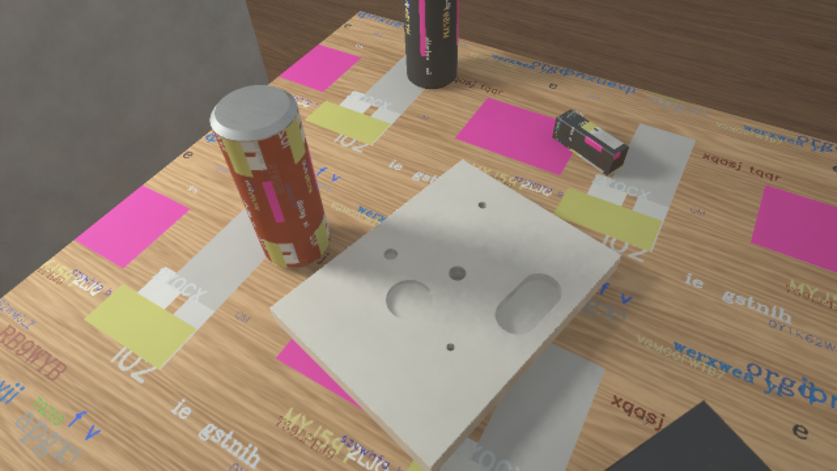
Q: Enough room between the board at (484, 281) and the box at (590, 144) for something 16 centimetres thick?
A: No
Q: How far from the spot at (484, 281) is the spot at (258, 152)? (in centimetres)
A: 17
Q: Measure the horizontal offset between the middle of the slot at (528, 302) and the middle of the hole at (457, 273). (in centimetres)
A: 5
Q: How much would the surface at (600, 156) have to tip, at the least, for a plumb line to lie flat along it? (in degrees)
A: 1
